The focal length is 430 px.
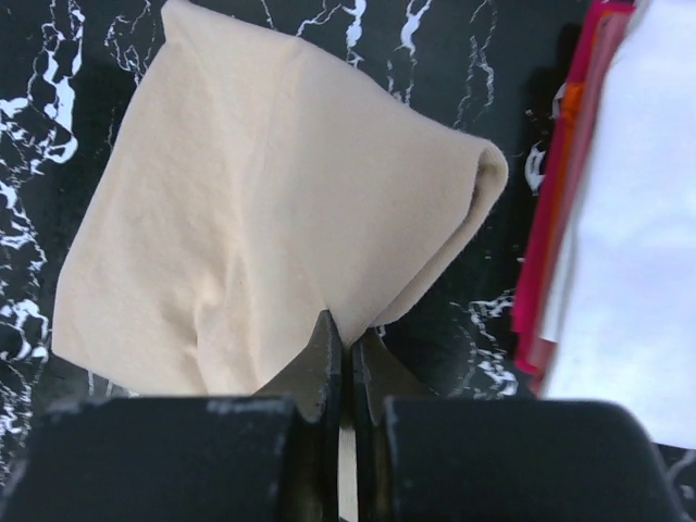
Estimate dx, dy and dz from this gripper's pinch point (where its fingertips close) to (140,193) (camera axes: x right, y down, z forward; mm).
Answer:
(-106, -56, 67)

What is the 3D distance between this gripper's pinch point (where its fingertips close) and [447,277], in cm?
14.5

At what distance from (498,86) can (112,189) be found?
0.231 m

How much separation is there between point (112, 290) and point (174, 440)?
0.223m

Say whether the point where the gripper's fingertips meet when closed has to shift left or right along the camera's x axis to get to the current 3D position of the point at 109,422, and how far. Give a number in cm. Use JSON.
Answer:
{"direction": "left", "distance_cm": 1.7}

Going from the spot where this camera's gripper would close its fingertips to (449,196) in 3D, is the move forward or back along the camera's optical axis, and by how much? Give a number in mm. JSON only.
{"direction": "back", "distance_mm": 36}

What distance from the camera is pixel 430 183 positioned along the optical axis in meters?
0.115

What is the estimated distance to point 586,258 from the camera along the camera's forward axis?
0.220 metres

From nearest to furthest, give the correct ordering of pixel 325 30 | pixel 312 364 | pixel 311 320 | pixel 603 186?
pixel 312 364
pixel 311 320
pixel 603 186
pixel 325 30

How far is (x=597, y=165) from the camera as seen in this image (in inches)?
8.51

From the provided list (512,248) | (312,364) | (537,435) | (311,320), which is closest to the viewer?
(537,435)

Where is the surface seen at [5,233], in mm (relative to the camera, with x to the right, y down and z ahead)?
(-223, -21, 270)

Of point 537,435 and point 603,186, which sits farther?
point 603,186

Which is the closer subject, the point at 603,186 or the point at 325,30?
the point at 603,186

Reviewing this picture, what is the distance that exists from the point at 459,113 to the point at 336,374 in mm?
221

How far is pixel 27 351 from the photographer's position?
0.923 ft

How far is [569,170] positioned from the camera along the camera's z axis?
0.236m

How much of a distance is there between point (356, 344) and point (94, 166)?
0.239 meters

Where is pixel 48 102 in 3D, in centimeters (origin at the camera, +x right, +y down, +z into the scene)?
(-18.8, -10.0, 26.0)

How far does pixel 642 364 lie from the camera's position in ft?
0.734

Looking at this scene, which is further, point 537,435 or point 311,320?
point 311,320

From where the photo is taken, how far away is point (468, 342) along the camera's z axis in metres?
0.285

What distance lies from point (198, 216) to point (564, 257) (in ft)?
0.634

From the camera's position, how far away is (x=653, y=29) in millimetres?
202

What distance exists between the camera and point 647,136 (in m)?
0.211

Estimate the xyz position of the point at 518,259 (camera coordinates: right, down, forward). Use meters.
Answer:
(0.108, -0.004, 0.278)

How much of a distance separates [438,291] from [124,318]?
18.6 cm
